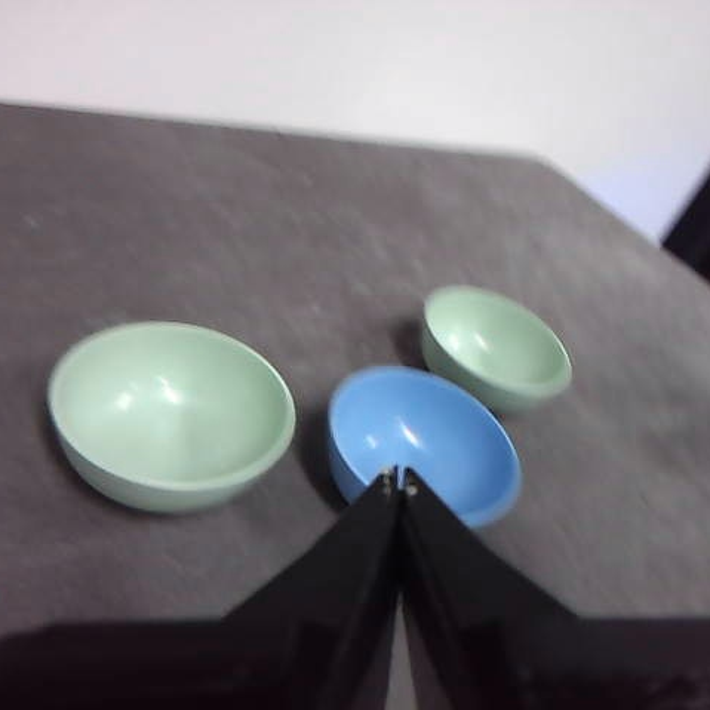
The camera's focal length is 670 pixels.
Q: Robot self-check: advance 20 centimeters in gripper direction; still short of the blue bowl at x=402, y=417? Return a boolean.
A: True
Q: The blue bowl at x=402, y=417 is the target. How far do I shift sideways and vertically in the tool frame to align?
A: 0.3 centimeters to the right; 15.2 centimeters down
